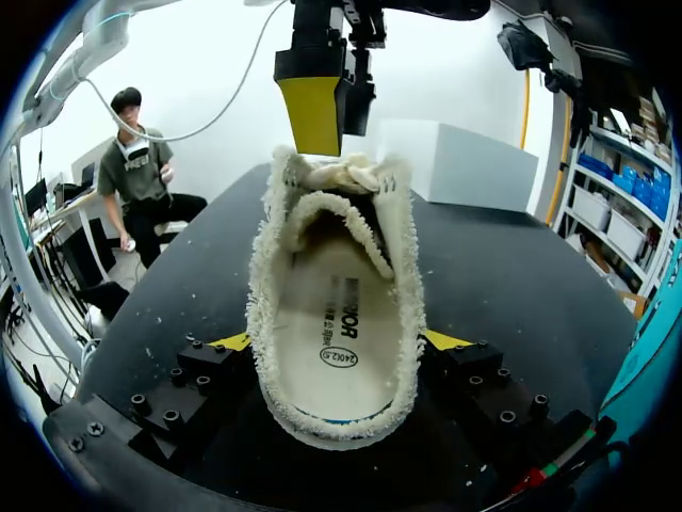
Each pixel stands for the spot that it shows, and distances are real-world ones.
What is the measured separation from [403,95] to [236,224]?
1365 millimetres

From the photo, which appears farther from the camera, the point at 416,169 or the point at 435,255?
the point at 416,169

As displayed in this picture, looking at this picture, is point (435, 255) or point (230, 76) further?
point (230, 76)

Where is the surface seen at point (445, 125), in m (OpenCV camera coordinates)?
(0.164, -0.205, 0.294)

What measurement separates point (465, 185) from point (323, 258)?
1.105 feet

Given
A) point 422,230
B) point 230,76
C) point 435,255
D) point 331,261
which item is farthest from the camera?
point 230,76

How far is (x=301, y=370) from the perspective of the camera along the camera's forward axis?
8.6 cm

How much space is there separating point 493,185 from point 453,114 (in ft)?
3.950

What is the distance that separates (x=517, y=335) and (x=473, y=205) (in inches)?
12.42

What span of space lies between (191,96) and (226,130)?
0.412 m

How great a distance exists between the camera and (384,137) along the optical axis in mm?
585

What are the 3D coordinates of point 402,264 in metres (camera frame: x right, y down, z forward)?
(0.026, 0.005, 0.100)

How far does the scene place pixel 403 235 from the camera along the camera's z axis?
4.05 inches

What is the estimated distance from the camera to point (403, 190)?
0.357 feet

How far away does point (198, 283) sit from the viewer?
0.548 ft

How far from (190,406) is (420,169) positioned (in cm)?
43.6

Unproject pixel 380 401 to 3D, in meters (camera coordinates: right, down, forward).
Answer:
(0.015, 0.060, 0.077)

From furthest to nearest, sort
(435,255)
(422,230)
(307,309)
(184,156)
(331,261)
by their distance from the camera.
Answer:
(184,156) > (422,230) > (435,255) > (331,261) > (307,309)

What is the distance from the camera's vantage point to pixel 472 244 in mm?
250

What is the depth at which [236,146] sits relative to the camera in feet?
3.996

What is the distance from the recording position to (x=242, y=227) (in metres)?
0.257

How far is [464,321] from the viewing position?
0.484 ft

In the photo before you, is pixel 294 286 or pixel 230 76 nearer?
pixel 294 286
